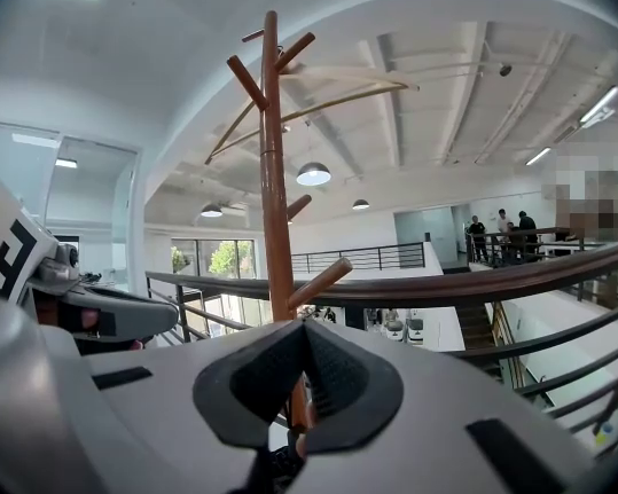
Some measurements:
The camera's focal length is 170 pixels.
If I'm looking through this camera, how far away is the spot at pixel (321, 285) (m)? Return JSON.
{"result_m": 0.19}

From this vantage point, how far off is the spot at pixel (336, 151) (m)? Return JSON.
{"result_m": 4.14}

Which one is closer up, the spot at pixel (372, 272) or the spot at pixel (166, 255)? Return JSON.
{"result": "spot at pixel (166, 255)"}

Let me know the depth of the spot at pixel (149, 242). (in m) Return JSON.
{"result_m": 3.91}

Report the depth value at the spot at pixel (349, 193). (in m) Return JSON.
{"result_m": 6.18}

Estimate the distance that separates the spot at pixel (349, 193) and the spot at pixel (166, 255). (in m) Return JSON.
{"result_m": 6.51}

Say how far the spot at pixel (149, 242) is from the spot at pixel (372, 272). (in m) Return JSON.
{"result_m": 7.15}

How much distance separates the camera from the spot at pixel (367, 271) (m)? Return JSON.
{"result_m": 6.03}

